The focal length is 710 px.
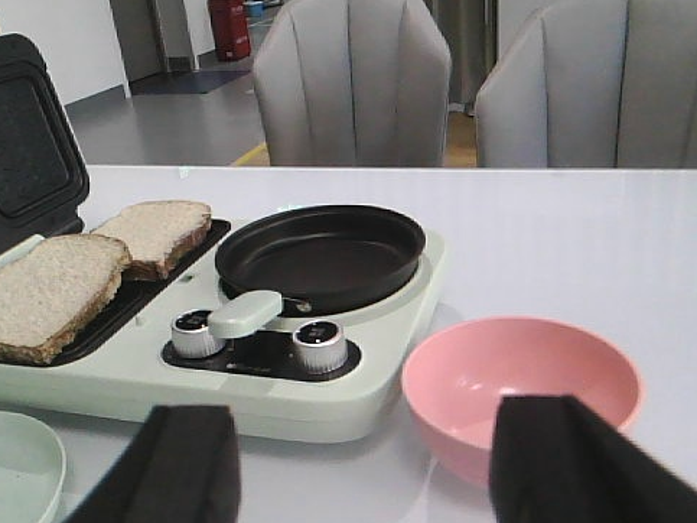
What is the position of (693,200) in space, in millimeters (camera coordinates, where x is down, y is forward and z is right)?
(-66, 770, 371)

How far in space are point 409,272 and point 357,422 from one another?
0.436ft

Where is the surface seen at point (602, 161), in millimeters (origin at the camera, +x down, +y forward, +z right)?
(-186, 1323, 471)

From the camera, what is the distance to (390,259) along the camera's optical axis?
0.58 meters

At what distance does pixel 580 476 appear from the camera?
9.1cm

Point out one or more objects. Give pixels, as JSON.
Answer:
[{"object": "bowl", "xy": [521, 390]}]

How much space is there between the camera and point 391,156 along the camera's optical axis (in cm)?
188.7

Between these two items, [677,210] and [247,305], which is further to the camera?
[677,210]

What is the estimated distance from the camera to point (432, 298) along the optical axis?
52.4cm

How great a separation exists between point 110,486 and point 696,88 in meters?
1.31

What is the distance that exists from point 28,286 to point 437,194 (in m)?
0.48

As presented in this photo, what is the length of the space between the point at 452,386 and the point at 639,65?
1.02 meters

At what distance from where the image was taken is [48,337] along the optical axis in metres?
0.47

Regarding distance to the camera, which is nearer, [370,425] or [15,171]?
[370,425]

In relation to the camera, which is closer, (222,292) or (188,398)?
(188,398)

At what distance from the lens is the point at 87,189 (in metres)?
0.71

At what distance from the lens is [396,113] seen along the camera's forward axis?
1832 mm

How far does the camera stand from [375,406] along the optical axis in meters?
0.42
